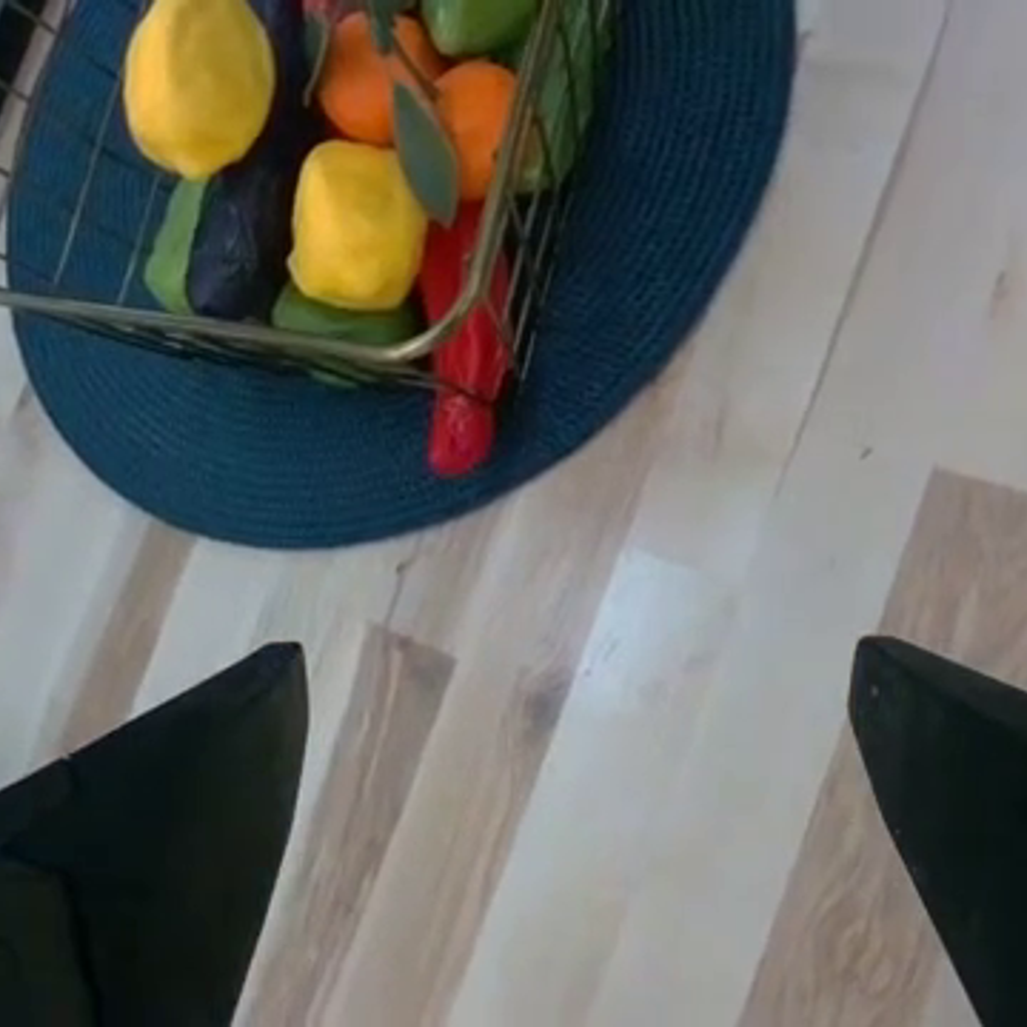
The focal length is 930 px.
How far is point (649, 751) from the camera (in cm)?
31.4
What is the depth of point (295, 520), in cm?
37.8
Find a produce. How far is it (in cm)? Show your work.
Location: (195, 61)
Edge pixels: (124, 89), (275, 89)
Size in the image = 275 - 124 = 151 px
Real size ~ 5.1 cm
Distance = focal length * real size / size in the image = 930 * 5.1 / 151 = 31.4 cm
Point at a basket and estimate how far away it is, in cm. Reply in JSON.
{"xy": [164, 326], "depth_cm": 29.6}
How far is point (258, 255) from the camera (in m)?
0.347
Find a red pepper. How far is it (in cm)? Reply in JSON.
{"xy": [474, 355], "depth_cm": 32.3}
